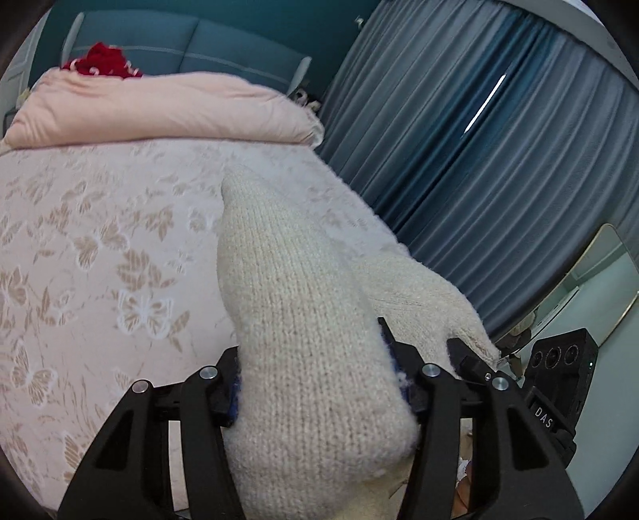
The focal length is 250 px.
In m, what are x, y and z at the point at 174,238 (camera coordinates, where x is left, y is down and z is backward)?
(0.331, -0.049, -0.494)

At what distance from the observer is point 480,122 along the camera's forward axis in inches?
42.01

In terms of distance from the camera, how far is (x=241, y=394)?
2.85 inches

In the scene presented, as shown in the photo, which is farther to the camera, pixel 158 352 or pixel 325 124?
pixel 325 124

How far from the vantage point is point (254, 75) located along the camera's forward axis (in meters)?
1.433

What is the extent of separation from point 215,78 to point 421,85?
135.5cm

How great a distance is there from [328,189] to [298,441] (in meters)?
1.157

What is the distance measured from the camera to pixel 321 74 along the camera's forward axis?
5.941 feet

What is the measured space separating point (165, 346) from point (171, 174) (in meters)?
0.567

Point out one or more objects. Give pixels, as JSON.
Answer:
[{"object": "bed", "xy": [99, 239]}]

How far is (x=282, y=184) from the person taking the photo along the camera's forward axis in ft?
3.146

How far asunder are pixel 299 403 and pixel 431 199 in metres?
1.558

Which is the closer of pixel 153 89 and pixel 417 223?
pixel 153 89

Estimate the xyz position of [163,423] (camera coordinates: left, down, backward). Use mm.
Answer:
(58, 61, -63)

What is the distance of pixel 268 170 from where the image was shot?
3.257 ft

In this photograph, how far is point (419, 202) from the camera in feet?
4.775

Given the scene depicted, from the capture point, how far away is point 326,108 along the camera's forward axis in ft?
6.726

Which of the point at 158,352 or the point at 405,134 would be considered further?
the point at 405,134
